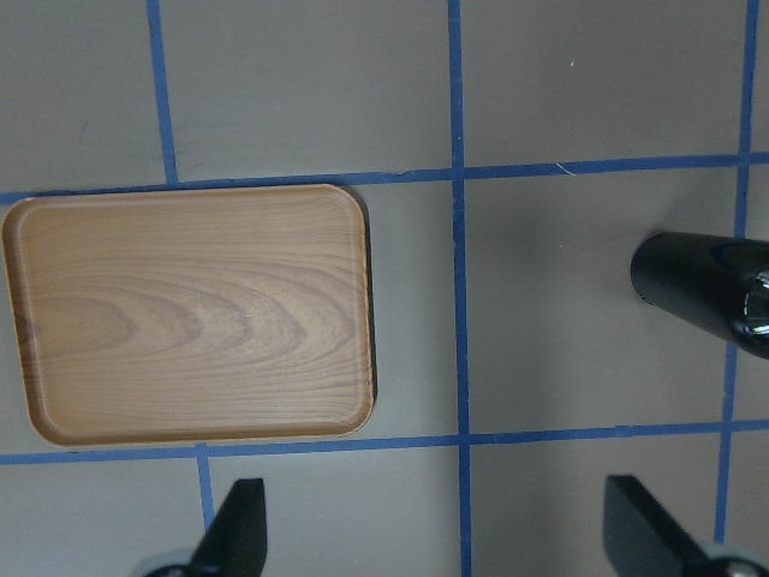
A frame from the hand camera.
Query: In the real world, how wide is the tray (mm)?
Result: 312 mm
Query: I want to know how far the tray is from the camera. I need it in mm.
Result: 492 mm
